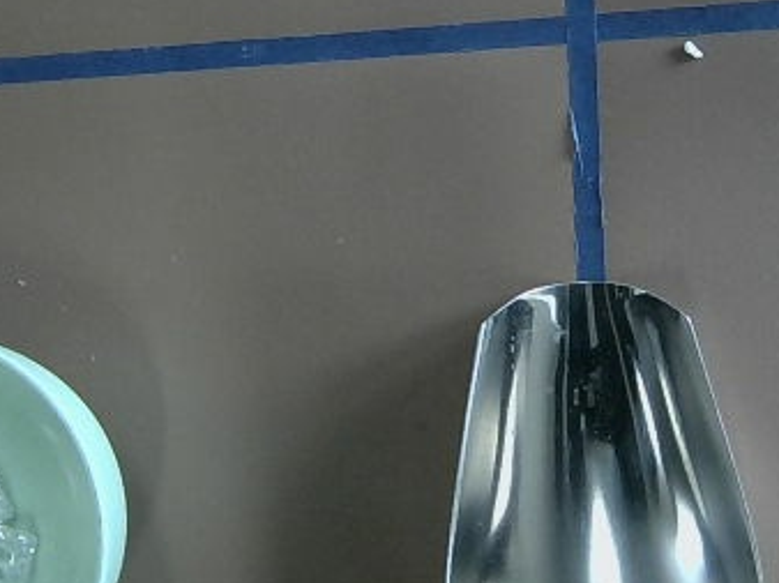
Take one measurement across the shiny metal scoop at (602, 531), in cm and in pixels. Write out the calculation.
Actual size ~ 9.3 cm
Opposite edges: (452, 531), (750, 531)
Apparent size = 750 - 452 = 298 px
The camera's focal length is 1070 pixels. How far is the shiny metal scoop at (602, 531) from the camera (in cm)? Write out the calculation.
Distance from the camera = focal length * actual size / apparent size = 1070 * 9.3 / 298 = 33.4 cm
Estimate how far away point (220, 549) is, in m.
0.388
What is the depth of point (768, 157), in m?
0.366
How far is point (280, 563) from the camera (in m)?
0.384
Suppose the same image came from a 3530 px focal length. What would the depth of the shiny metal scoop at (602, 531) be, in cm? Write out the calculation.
Distance from the camera = focal length * actual size / apparent size = 3530 * 9.3 / 298 = 110.2 cm
